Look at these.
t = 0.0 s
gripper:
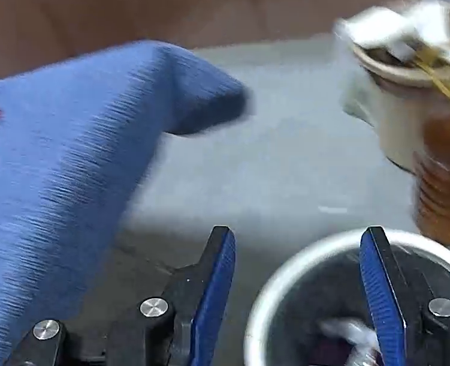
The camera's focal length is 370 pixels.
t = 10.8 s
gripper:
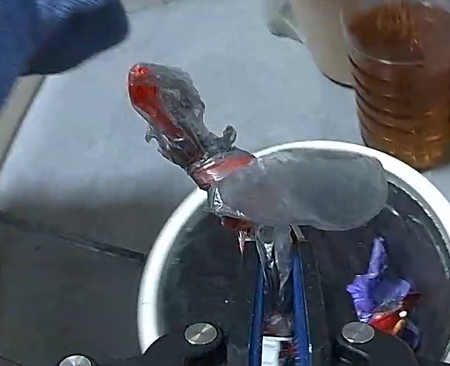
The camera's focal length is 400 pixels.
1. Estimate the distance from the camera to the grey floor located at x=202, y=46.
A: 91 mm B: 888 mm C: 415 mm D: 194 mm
B
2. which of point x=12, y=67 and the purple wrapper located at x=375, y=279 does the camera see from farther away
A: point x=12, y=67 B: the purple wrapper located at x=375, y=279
B
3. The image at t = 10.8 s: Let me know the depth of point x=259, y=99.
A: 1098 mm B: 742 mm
B
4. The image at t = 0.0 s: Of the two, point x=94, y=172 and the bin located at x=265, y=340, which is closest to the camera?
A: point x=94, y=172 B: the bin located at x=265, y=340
A
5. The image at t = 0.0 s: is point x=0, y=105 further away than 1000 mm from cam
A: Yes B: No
B
